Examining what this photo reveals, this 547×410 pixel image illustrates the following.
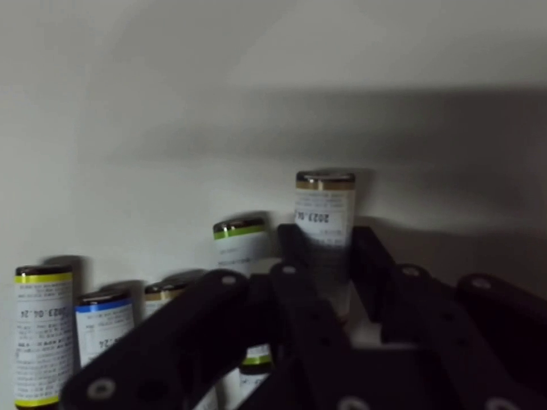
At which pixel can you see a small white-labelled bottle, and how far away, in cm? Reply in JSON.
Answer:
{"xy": [323, 207], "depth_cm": 15.8}

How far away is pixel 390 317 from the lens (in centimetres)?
12.9

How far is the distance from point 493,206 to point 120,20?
0.198 metres

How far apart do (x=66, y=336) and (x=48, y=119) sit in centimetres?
10.7

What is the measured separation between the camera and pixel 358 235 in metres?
0.161

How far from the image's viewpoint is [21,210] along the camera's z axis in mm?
203

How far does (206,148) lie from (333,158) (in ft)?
0.198

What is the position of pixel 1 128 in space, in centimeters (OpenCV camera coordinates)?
(-13.9, -3.9, 20.7)

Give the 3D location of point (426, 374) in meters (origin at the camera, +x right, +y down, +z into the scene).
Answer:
(0.032, 0.036, 0.090)

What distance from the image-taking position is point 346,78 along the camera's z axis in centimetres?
19.8

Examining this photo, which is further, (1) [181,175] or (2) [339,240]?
(1) [181,175]

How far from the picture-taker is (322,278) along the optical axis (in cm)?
16.5

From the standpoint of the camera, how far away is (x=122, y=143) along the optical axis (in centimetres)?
20.2

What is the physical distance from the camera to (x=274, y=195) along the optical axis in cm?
19.6

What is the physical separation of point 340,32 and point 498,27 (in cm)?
7.0

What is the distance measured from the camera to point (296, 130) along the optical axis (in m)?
0.198

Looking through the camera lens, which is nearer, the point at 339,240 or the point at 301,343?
the point at 301,343

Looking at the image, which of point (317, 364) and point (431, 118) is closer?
point (317, 364)
